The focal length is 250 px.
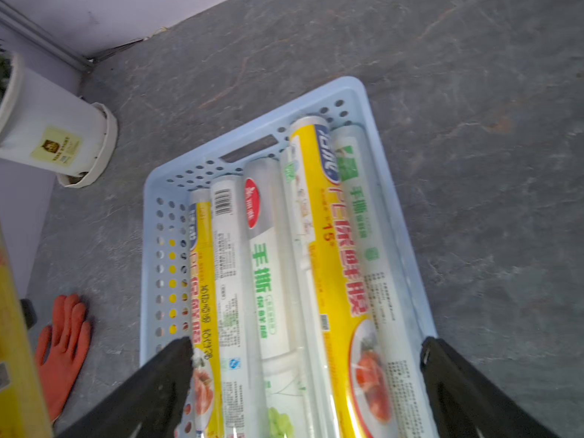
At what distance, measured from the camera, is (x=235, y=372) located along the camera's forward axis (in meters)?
0.233

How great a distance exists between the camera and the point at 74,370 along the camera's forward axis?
0.390 metres

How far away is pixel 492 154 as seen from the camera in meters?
0.224

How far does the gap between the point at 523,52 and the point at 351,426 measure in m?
0.339

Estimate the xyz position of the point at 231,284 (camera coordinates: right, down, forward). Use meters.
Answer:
(-0.060, 0.061, 0.254)

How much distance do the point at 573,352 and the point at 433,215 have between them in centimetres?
13.2

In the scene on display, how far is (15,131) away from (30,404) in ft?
1.401

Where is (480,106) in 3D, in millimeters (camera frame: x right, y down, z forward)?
(186, -104, 237)

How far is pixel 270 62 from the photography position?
0.366 metres

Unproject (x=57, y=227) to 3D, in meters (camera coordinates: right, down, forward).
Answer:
(-0.453, 0.014, 0.505)

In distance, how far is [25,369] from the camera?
12.8 cm

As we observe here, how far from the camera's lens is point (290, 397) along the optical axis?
0.206 m

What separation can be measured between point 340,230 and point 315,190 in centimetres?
3.7

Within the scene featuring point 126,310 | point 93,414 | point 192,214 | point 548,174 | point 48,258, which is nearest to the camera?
point 93,414

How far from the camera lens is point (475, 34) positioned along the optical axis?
253 millimetres

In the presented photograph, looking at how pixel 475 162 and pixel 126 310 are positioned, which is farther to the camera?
pixel 126 310

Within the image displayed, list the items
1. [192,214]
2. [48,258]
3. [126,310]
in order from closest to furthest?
[192,214], [126,310], [48,258]

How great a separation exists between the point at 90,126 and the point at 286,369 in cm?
50.5

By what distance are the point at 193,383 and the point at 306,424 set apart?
0.430 ft

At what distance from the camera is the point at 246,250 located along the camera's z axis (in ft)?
0.851

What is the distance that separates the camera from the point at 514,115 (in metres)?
0.223

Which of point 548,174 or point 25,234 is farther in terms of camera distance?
point 25,234

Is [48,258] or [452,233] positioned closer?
[452,233]
